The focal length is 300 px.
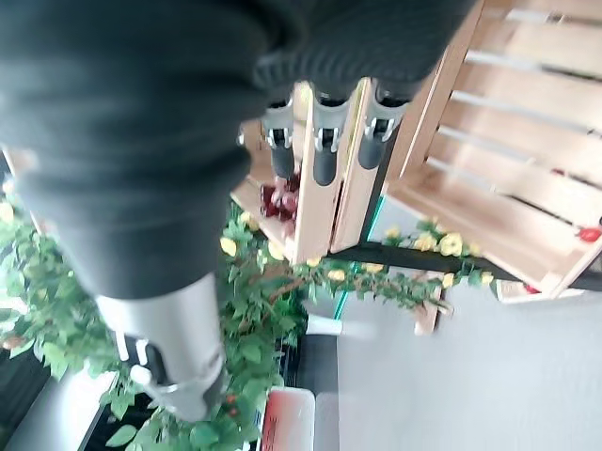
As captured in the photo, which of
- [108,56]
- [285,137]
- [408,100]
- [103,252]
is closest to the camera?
[108,56]

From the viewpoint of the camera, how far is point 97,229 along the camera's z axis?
61 millimetres

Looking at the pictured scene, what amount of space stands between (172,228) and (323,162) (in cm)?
12.1

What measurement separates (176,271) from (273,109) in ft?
0.324

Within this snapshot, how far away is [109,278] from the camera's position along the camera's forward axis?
0.225ft

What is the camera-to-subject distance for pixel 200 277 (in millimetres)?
77

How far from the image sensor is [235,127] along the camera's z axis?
62 mm

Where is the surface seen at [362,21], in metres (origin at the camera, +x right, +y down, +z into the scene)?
(0.017, -0.049, 0.067)

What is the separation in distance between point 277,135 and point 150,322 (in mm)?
119

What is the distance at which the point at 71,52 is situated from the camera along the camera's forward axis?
1.68 inches

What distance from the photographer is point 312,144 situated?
0.212 meters

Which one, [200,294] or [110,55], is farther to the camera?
[200,294]

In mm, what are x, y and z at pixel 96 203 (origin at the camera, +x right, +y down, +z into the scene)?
(-37, -7, 57)

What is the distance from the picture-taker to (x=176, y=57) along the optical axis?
47 millimetres

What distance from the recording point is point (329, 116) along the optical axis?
133mm

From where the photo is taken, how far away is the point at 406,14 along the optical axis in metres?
0.069

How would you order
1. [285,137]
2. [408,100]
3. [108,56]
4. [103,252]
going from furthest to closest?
[285,137]
[408,100]
[103,252]
[108,56]

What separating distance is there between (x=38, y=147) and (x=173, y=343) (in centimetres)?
5.4

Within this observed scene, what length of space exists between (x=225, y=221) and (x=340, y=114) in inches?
3.35

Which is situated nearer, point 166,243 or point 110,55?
point 110,55

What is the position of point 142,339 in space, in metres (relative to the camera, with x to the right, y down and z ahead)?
(-0.038, 0.026, 0.079)

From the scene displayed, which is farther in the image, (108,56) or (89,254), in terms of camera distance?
(89,254)

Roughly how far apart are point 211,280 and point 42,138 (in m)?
0.047
